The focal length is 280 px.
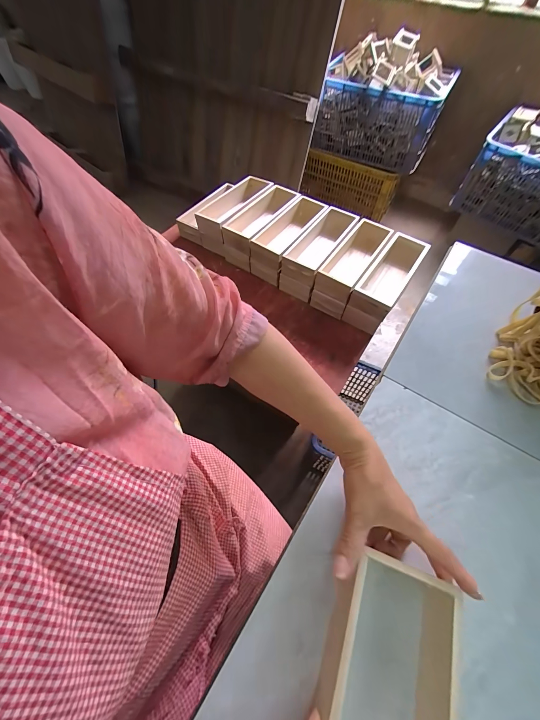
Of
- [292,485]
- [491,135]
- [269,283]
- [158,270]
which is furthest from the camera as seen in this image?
[491,135]

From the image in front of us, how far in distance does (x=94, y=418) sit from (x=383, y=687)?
0.381 metres

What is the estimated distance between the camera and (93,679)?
0.486 feet

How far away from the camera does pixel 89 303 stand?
0.164m

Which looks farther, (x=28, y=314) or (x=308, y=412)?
(x=308, y=412)

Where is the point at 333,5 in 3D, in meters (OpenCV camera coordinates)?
(0.271, -1.518, 1.189)

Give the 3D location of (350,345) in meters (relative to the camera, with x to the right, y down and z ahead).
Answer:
(0.224, -0.041, 0.771)

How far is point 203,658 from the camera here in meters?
0.348

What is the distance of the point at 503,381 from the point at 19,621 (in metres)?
0.581

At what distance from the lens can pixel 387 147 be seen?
4.776 feet

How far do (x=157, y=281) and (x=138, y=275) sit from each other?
15 mm

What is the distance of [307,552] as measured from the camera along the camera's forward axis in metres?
0.330

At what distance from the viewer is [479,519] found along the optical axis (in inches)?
13.70

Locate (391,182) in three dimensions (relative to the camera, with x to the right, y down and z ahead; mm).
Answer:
(682, -997, 1559)

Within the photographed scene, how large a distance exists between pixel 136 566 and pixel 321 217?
959 mm

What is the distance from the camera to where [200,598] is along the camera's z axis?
12.60 inches

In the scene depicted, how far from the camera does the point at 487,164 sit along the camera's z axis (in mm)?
1260

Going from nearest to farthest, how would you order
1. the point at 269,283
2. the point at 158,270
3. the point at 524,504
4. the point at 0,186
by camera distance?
1. the point at 0,186
2. the point at 158,270
3. the point at 524,504
4. the point at 269,283

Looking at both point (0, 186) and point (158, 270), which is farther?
point (158, 270)

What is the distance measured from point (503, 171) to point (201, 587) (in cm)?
181.8

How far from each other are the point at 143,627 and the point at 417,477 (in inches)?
13.44

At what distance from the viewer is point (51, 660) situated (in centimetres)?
12.8

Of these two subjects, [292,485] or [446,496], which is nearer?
[446,496]
